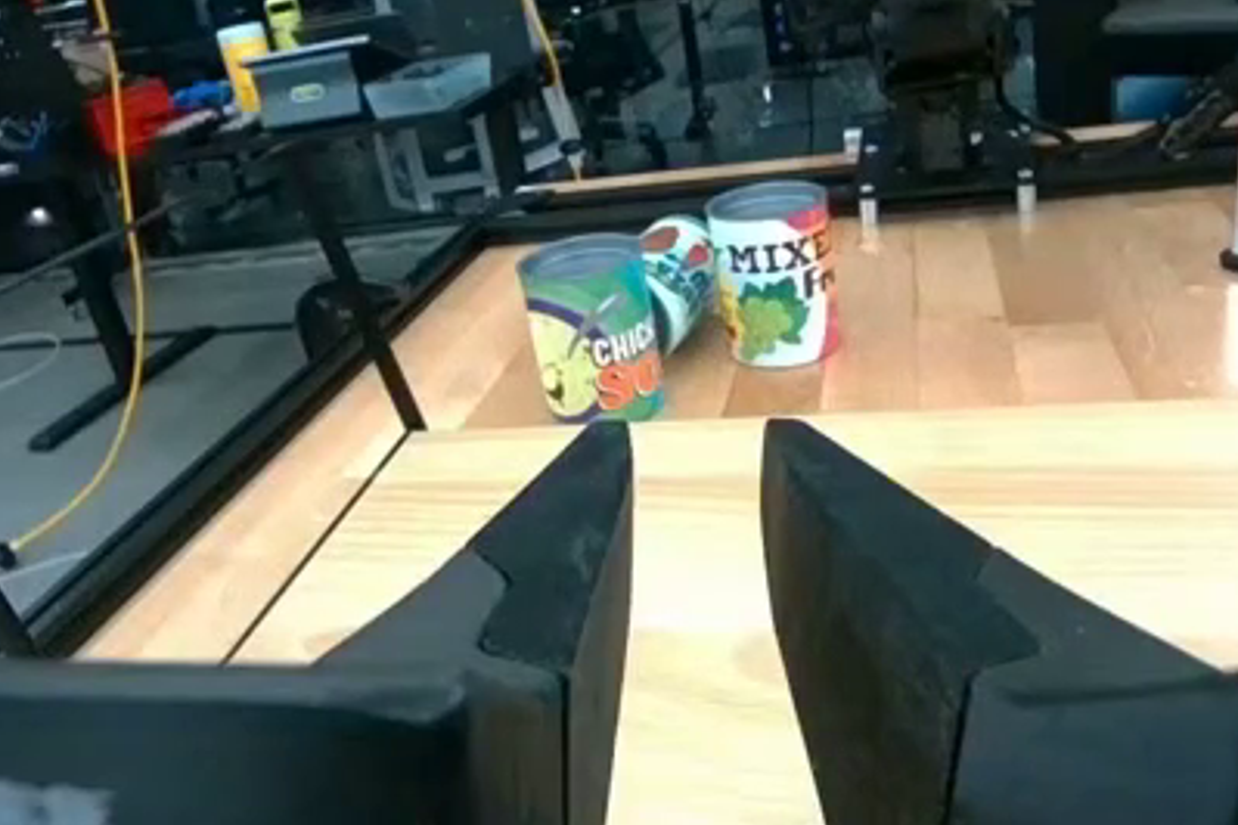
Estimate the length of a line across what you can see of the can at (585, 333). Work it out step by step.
Physical span ≈ 5.8 cm
Endpoints: (535, 343), (651, 321)
Span in pixels = √((651 − 535)² + (343 − 321)²) = 118 px
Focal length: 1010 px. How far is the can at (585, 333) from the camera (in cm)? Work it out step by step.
Depth = focal length × physical span ÷ span in pixels = 1010 × 5.8 ÷ 118 = 49.6 cm
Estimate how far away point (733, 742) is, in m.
0.25
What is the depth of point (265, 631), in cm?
32.8
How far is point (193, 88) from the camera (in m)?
2.55
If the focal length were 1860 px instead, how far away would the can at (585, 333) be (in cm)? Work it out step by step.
Depth = focal length × physical span ÷ span in pixels = 1860 × 5.8 ÷ 118 = 91.4 cm
